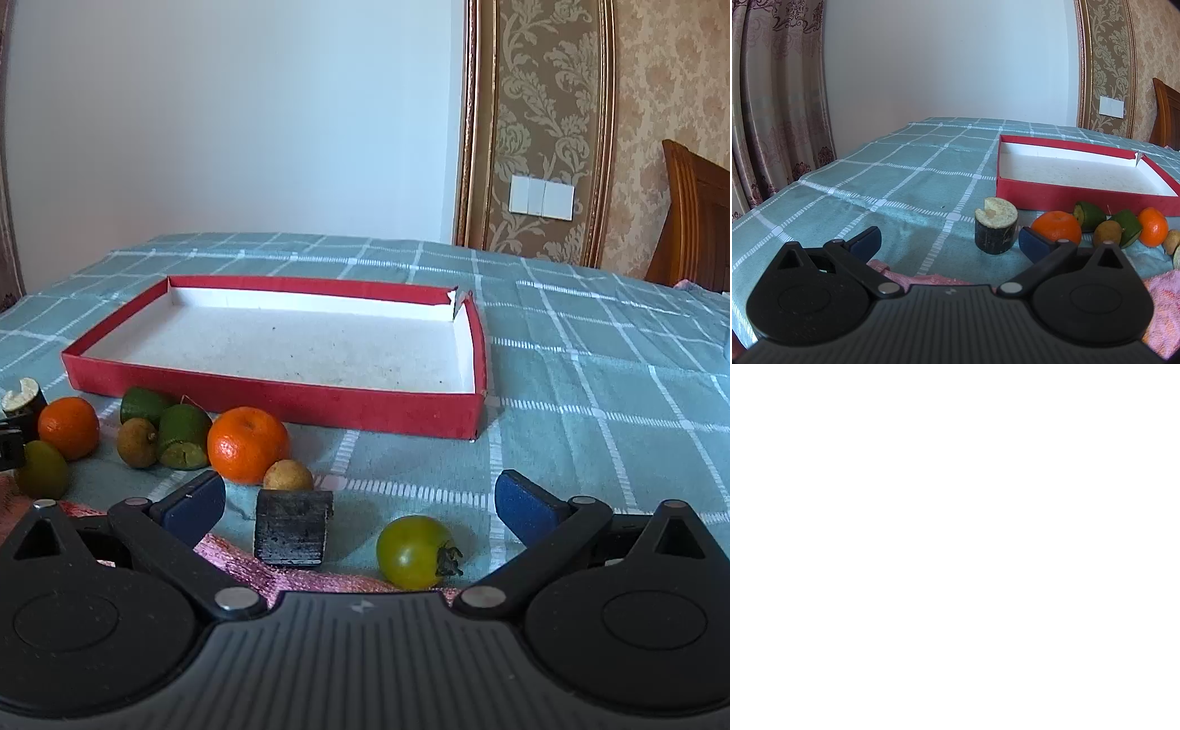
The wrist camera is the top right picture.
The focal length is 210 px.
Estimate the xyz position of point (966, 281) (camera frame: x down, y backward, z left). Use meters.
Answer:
(0.074, -0.136, -0.011)

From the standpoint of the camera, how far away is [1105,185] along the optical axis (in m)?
0.255

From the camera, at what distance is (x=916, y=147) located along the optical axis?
42.5cm

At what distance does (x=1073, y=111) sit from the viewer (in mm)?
816

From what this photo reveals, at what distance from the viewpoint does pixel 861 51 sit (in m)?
0.794

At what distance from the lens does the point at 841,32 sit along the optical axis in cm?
74.4

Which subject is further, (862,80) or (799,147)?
(862,80)

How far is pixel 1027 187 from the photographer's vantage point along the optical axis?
0.199 metres

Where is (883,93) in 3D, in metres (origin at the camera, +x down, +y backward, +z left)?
(-0.389, -0.881, 0.315)

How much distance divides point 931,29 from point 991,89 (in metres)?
0.387

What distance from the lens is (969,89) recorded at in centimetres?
86.2

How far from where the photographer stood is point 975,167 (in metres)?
0.324

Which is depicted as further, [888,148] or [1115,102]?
[1115,102]

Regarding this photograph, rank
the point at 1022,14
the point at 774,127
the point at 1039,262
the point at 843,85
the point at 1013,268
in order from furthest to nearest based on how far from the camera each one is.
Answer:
the point at 843,85 > the point at 1022,14 > the point at 774,127 > the point at 1013,268 > the point at 1039,262

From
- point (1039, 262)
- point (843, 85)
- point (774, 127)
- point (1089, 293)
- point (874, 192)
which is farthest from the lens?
point (843, 85)

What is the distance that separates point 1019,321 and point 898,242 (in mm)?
148

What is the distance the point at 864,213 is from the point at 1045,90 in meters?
0.930

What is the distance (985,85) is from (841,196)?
2.611ft

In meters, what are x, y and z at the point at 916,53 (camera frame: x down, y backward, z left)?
(-0.552, -0.803, 0.153)

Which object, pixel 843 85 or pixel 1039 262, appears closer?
pixel 1039 262

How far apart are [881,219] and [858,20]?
3.380ft

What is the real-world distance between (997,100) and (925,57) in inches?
14.88

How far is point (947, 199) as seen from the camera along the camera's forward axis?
244mm
